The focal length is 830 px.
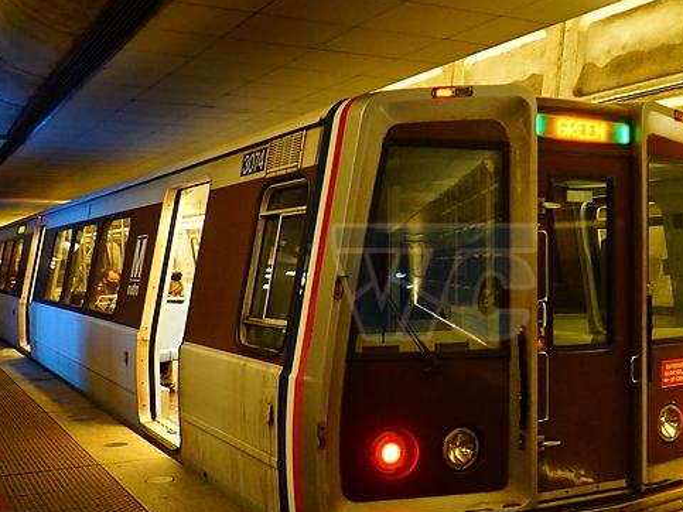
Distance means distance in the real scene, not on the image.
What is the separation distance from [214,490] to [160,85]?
782 centimetres

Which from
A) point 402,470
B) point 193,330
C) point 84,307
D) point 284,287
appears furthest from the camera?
point 84,307

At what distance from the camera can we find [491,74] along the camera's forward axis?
10.2 metres

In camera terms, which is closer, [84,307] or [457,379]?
[457,379]

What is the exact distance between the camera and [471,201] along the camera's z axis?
3.91m

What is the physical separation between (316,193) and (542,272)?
116 centimetres

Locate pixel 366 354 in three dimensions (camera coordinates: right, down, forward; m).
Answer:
(0.12, 0.45, 3.80)

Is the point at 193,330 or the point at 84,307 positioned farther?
the point at 84,307

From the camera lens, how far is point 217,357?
529 centimetres

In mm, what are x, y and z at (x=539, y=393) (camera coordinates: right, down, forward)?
(943, 657, 3890)

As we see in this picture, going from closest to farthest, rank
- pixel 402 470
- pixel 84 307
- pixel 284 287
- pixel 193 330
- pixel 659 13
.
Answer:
pixel 402 470 < pixel 284 287 < pixel 193 330 < pixel 659 13 < pixel 84 307

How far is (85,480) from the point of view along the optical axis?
586cm

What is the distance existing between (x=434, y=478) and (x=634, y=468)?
3.59 feet

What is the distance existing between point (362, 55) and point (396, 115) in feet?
21.7

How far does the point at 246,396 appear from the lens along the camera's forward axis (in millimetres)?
4713

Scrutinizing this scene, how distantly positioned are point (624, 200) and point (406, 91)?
4.11ft

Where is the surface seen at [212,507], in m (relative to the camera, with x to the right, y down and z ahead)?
(-0.77, 1.51, 5.07)

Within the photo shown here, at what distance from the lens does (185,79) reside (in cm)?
1168

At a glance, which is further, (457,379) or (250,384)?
(250,384)

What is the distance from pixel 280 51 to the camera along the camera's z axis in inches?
402

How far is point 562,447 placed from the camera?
3.98 metres

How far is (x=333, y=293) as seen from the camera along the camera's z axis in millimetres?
3806

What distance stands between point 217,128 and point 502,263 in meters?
12.1
